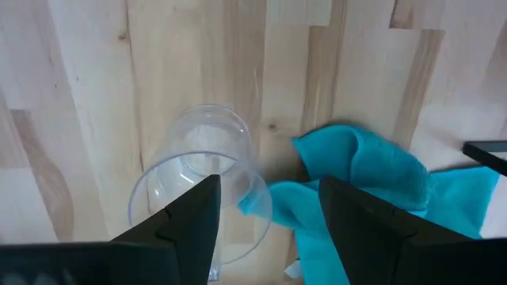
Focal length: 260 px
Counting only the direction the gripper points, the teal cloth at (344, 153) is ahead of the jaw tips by 0.10 m.
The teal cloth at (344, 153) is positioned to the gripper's right.
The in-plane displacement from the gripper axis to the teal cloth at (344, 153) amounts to 0.06 m right and 0.03 m down.
